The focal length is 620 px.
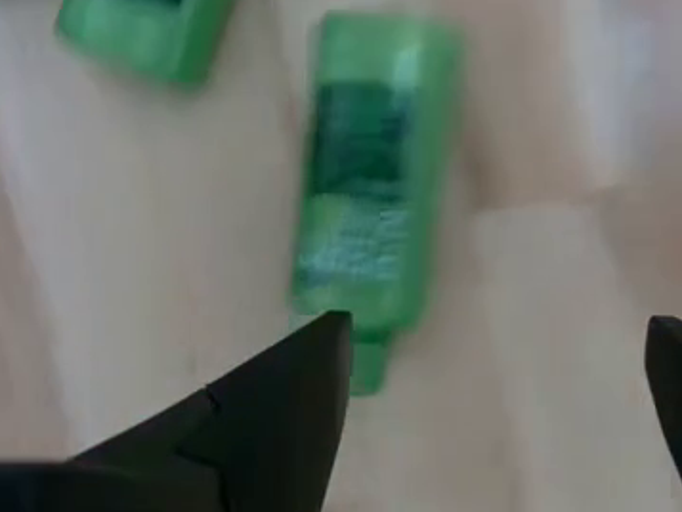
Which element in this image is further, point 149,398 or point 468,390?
point 149,398

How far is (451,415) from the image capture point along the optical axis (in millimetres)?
188

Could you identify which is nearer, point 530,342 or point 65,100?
point 530,342

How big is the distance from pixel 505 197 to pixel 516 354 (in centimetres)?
4.7

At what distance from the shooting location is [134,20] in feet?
0.555

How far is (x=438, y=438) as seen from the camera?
7.48 inches

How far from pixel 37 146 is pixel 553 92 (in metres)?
0.159

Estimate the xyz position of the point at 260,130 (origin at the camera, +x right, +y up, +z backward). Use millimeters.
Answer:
(-23, 38, -191)

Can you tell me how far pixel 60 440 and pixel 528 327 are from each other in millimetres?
155

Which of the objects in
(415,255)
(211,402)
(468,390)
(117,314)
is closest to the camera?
(211,402)

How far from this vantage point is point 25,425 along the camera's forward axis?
0.223 meters

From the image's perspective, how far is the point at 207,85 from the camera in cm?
19.3

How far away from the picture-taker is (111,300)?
0.688 ft

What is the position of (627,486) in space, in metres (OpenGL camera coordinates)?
(0.086, -0.070, -0.178)

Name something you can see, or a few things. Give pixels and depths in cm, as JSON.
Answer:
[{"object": "green bottle", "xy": [369, 192], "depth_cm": 16.0}]

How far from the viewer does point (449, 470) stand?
19.0cm

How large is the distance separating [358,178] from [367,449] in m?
0.087

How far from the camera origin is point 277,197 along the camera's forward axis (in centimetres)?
19.2
